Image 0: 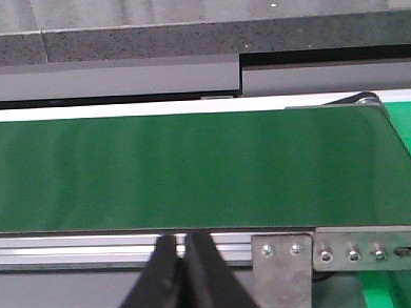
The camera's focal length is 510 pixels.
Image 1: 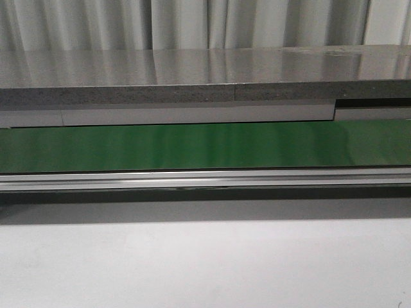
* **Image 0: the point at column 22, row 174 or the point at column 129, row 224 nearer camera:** point at column 129, row 224
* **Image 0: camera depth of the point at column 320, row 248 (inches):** 11
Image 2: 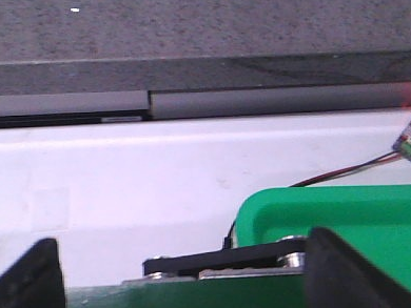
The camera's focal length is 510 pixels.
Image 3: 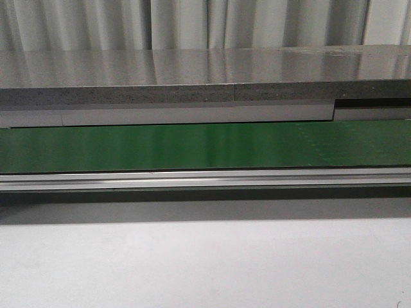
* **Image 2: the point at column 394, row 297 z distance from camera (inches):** 3
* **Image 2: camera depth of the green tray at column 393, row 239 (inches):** 17
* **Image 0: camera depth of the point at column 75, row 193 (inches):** 13
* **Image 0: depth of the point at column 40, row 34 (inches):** 23
